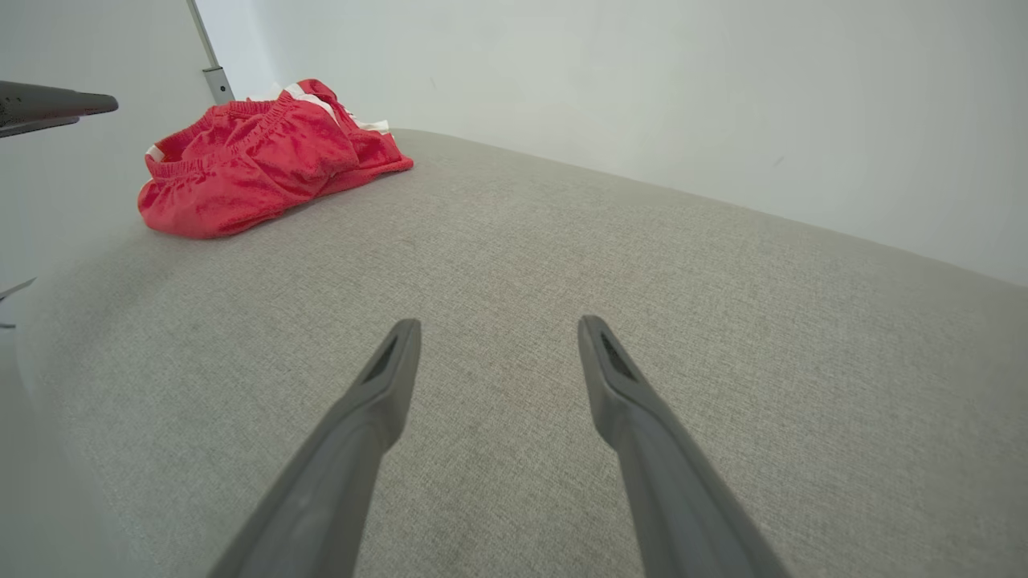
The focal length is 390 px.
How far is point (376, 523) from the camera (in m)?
0.168
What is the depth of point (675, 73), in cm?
49.9
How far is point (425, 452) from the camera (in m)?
0.186
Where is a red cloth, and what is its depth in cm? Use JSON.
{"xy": [266, 155], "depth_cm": 33.1}
